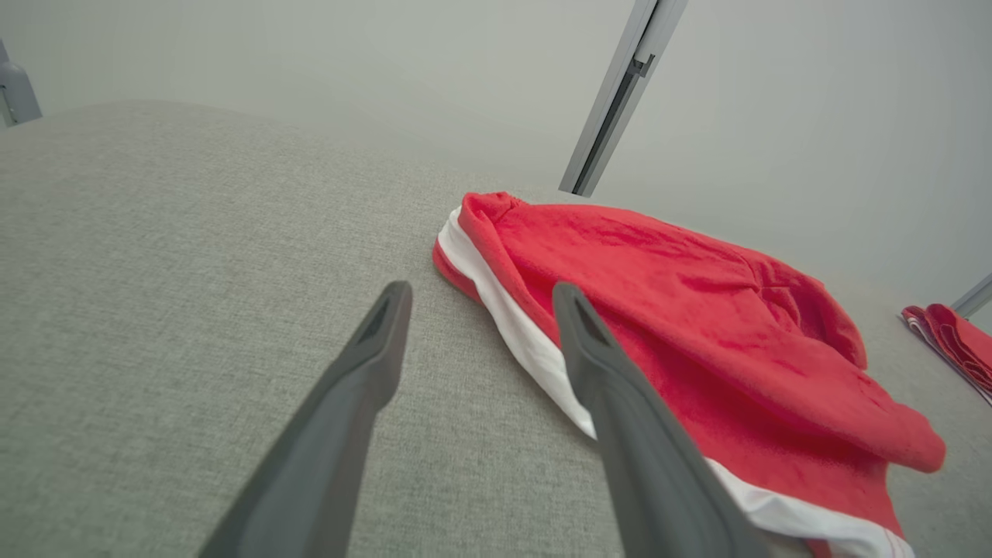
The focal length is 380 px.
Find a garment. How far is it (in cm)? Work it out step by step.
Position in the image: (735, 332)
Endpoints: (448, 220), (900, 464)
Apparent span = √((900 − 448)² + (464 − 220)²) = 514 px
Actual span ≈ 25.1 cm
Depth = focal length × actual span ÷ apparent span = 380 × 25.1 ÷ 514 = 18.6 cm
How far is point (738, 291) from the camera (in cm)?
22.8
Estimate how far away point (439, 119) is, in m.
0.650
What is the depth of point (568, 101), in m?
0.638
